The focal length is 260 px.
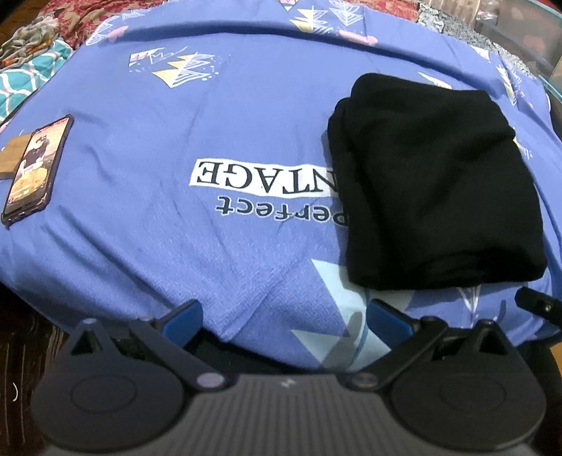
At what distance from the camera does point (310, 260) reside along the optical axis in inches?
6.45

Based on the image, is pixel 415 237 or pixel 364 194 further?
pixel 364 194

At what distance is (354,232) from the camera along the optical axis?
6.20 inches

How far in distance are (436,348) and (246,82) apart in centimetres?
33.3

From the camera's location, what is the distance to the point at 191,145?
0.212 metres

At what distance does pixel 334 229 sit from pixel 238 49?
382 mm

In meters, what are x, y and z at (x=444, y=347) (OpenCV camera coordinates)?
(0.058, 0.040, 0.077)

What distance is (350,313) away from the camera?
15.0 centimetres

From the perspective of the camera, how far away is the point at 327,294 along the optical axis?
6.05 inches

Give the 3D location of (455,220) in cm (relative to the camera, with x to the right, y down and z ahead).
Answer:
(9.2, -1.0, 12.1)

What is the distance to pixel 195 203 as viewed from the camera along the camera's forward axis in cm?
17.6

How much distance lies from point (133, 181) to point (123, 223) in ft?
0.140

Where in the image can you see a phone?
(35, 168)

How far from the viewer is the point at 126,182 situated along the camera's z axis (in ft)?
0.577

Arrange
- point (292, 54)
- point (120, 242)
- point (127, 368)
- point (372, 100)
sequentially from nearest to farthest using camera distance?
point (127, 368)
point (120, 242)
point (372, 100)
point (292, 54)

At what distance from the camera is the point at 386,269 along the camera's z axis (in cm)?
13.9

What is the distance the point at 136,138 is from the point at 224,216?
5.39 inches

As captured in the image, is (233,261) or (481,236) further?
(233,261)

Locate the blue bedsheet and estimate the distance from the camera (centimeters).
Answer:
(217, 105), 24.9 centimeters
